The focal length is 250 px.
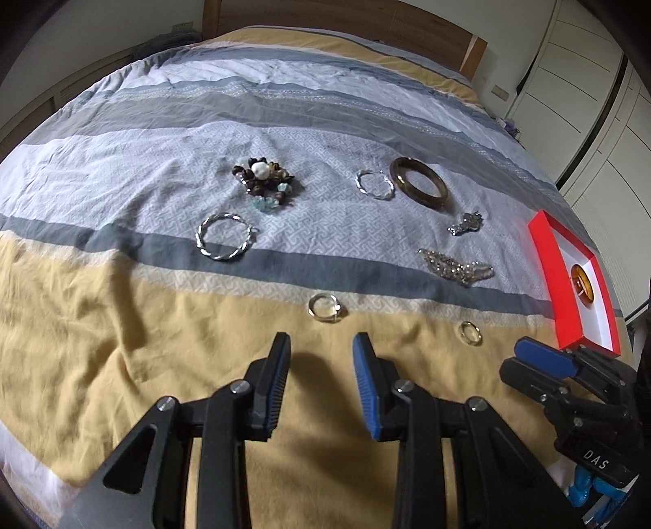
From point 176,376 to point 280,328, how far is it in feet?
0.21

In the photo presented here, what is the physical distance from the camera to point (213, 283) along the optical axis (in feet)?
0.47

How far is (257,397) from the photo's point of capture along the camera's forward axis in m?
0.07

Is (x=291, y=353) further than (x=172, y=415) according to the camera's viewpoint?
Yes

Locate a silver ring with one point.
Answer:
[324,308]

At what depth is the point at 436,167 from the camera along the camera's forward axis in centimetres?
27.9

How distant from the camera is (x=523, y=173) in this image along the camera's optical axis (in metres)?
0.44

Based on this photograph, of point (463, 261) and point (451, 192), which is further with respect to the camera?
point (451, 192)

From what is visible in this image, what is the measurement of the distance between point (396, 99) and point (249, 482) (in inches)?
27.35

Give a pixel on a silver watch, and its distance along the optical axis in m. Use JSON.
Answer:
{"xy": [466, 223], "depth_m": 0.239}

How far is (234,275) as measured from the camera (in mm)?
150

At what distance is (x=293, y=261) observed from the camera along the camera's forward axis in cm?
16.2

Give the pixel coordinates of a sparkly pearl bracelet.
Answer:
(457,265)

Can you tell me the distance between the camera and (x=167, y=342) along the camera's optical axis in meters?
0.12

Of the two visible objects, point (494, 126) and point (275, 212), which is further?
point (494, 126)

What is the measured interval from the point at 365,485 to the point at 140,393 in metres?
0.13

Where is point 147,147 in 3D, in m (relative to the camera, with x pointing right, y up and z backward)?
(-0.197, 0.143, -0.204)

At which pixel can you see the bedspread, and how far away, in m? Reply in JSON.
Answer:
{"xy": [121, 325], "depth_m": 0.111}

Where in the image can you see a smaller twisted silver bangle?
[374, 184]

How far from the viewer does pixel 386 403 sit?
70 millimetres

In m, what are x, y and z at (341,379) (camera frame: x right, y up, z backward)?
(0.010, -0.056, -0.126)

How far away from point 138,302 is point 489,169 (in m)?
0.52

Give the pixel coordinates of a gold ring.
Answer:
[470, 333]
